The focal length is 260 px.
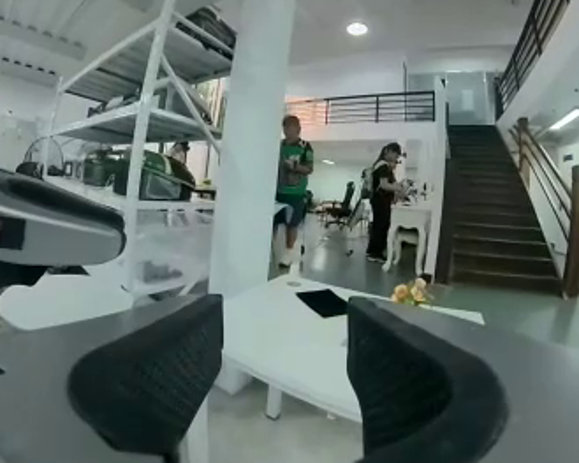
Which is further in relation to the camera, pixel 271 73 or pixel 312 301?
pixel 271 73

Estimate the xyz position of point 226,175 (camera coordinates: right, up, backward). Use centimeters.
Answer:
(-32.4, 28.0, -131.1)

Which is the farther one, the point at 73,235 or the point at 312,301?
the point at 312,301

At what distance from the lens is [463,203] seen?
3405 mm

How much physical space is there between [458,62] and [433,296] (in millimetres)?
6691

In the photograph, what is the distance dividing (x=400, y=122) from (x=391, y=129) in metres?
0.292

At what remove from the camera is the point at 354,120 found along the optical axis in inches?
268.98

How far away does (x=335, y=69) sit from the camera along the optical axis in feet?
22.679

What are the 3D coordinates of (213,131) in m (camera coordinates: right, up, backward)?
(-0.410, 0.526, -1.318)

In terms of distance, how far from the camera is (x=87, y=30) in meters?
2.235

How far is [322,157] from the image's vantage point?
7.733m

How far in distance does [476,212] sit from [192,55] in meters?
3.727

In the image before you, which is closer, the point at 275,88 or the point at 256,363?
the point at 256,363

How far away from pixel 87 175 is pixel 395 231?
305.9 cm

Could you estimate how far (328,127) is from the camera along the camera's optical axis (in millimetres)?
7122

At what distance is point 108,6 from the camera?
181.5 cm

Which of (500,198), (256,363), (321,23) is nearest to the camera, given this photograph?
(256,363)

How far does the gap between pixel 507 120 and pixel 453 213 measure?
336.8 centimetres

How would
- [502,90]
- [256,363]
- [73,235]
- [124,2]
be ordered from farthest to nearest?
[502,90], [124,2], [256,363], [73,235]

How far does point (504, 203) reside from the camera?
3.133 m

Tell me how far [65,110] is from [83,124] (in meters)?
4.743

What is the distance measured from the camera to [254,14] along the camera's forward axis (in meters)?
1.143

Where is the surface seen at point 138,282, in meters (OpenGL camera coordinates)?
(-0.732, -0.274, -1.227)
